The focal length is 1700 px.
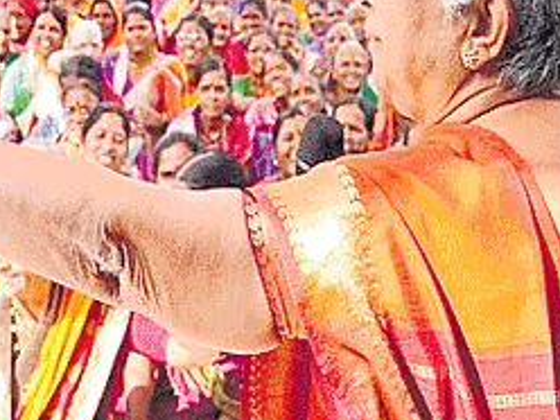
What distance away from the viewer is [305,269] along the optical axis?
128 centimetres

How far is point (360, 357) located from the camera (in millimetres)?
1302

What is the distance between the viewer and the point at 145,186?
1256mm

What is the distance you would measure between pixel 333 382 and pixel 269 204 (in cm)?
15

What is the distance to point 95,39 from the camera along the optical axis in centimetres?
735

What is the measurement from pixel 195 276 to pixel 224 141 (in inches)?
191

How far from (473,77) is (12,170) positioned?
40 cm

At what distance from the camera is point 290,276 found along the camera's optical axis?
128 centimetres

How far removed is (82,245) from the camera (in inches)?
49.1

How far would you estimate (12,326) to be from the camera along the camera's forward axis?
3204 mm

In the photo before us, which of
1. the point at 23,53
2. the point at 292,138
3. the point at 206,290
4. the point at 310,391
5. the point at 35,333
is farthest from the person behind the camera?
the point at 23,53

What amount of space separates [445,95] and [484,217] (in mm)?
171

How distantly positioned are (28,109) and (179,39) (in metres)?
1.02

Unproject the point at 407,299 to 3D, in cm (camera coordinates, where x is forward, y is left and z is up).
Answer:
(128, -9, -7)

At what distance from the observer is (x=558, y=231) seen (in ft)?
4.37

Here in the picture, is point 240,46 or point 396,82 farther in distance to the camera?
point 240,46

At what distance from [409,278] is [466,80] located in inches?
8.7

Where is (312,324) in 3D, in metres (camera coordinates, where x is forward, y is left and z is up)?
(1.30, -0.02, -0.09)

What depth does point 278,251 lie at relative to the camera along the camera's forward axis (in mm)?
1279

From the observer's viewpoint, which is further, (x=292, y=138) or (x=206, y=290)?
(x=292, y=138)

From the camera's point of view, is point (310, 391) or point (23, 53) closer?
point (310, 391)

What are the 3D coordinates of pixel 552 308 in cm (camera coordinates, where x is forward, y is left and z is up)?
(131, -20, -7)

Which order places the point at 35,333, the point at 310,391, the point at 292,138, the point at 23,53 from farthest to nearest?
the point at 23,53
the point at 292,138
the point at 35,333
the point at 310,391
